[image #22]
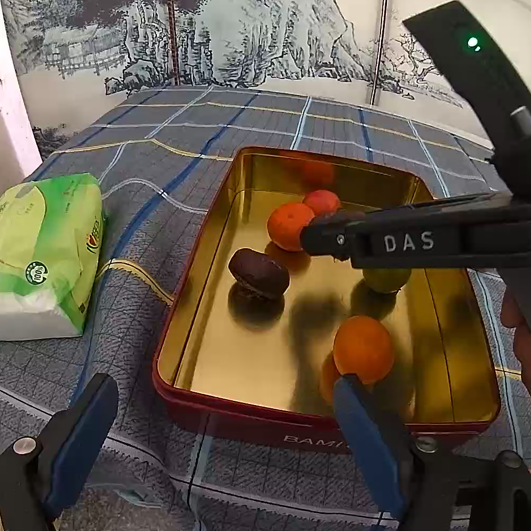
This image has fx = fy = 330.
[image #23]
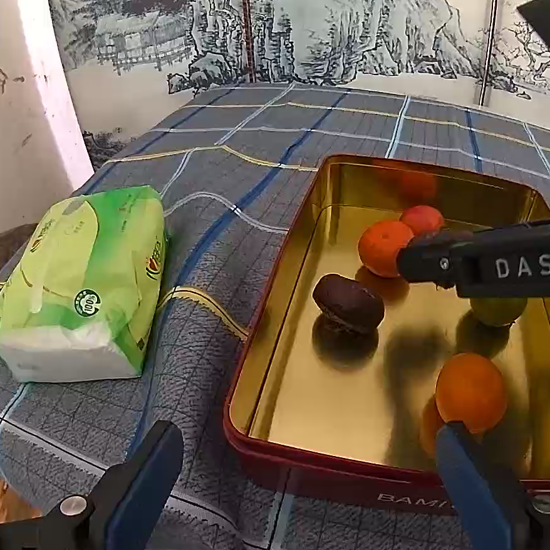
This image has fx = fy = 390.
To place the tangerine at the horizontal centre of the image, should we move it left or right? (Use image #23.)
Left.

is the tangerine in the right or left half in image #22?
Right.

